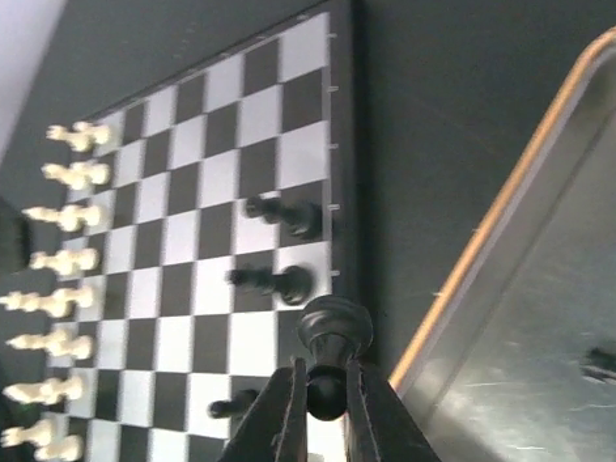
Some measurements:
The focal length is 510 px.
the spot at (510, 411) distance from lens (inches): 7.6
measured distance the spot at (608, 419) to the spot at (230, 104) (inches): 9.7
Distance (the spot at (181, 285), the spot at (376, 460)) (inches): 10.2
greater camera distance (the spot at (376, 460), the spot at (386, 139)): spot at (386, 139)
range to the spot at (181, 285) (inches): 12.0
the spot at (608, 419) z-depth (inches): 6.8
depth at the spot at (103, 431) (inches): 12.9
